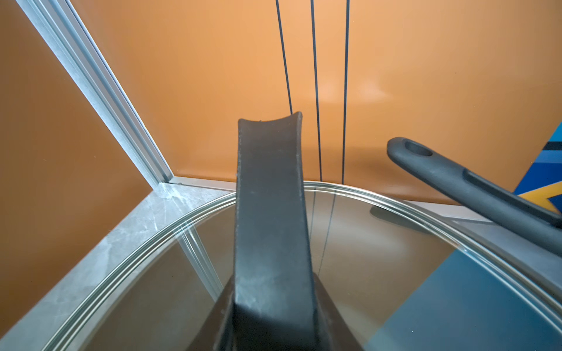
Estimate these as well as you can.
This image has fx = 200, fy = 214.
### How far is the spot at pixel x=304, y=257 located from the spot at pixel x=78, y=246 (millimetres)? Use a full sentence.
The vector from the spot at pixel x=304, y=257 to the spot at pixel x=78, y=246 has a length of 454 millimeters.

### i need the depth for the spot at pixel x=78, y=246
Report lengths in millimetres. Use a full sentence.
The camera's distance to the spot at pixel x=78, y=246 comes out to 344 millimeters.

### Distance of the spot at pixel x=293, y=20 relative to the spot at pixel x=69, y=281 (millimetres)? Use a full sentence.
The spot at pixel x=69, y=281 and the spot at pixel x=293, y=20 sit about 454 millimeters from each other.

### Which one is more distant from the lens: the spot at pixel x=304, y=257 or the spot at pixel x=212, y=122? Use a full sentence.
Comparing the spot at pixel x=304, y=257 with the spot at pixel x=212, y=122, the object at greater depth is the spot at pixel x=212, y=122.

